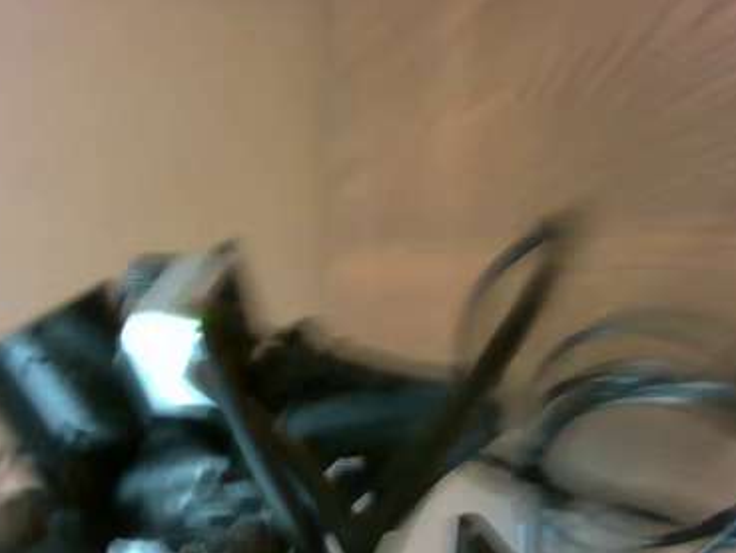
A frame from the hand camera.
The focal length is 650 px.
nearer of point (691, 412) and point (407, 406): point (407, 406)
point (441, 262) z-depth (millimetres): 620
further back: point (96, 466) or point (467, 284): point (467, 284)
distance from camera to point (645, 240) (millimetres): 377
